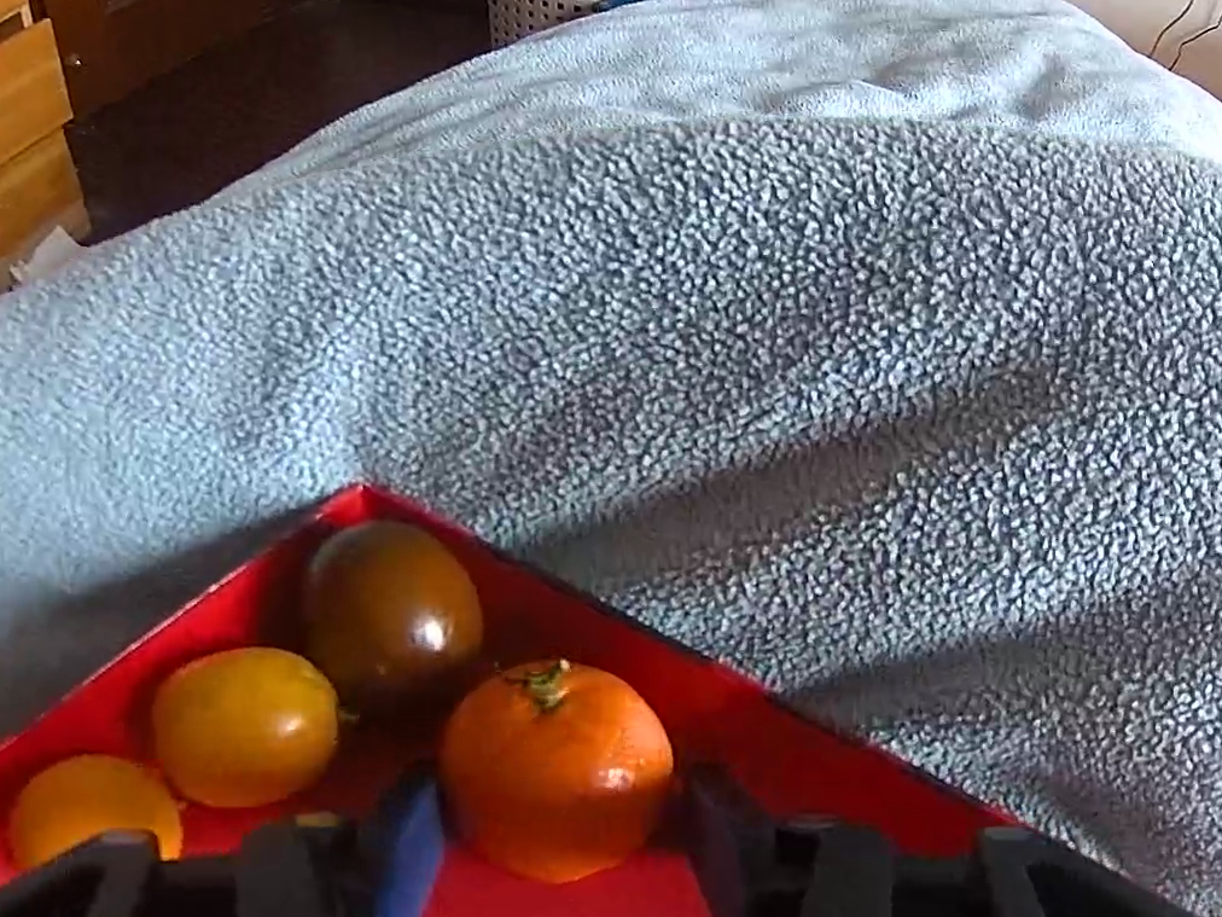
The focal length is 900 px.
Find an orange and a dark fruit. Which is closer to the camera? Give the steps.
Orange: at (553, 761), depth ≈ 12.7 cm
Dark fruit: at (393, 620), depth ≈ 16.8 cm
Compare the depths: 12.7 < 16.8
Closer to the camera: orange
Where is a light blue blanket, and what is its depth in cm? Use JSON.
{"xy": [836, 308], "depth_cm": 13.8}
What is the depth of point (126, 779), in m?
0.149
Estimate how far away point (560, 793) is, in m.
0.127
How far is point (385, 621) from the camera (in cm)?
16.8
